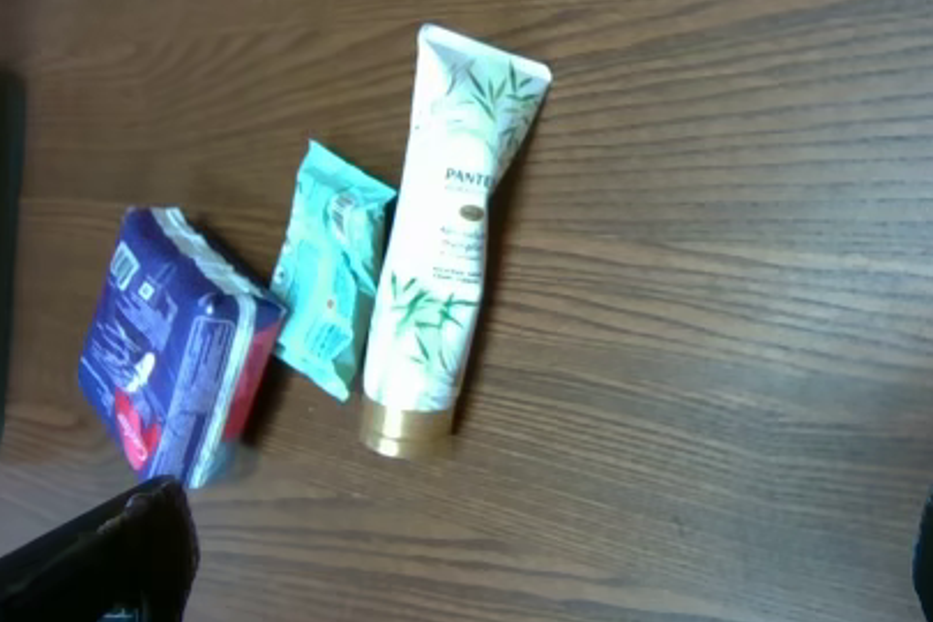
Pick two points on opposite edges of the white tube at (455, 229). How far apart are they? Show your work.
True span ≈ 20.9 cm
Endpoints: (417, 455), (486, 46)
Span in pixels = sqrt((486 - 417)^2 + (455 - 46)^2) = 415 px
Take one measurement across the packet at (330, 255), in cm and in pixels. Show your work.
True span ≈ 12.4 cm
Endpoints: (304, 372), (351, 166)
Span in pixels = sqrt((351 - 304)^2 + (372 - 166)^2) = 211 px
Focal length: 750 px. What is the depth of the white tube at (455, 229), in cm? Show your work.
Depth = focal length * true span / span in pixels = 750 * 20.9 / 415 = 37.8 cm
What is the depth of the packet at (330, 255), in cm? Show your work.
Depth = focal length * true span / span in pixels = 750 * 12.4 / 211 = 44.1 cm
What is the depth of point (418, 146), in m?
0.364
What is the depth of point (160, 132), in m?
0.542
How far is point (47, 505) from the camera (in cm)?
56.6
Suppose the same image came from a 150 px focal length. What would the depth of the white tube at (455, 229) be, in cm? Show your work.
Depth = focal length * true span / span in pixels = 150 * 20.9 / 415 = 7.6 cm
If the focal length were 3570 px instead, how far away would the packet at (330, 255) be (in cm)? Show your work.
Depth = focal length * true span / span in pixels = 3570 * 12.4 / 211 = 209.8 cm
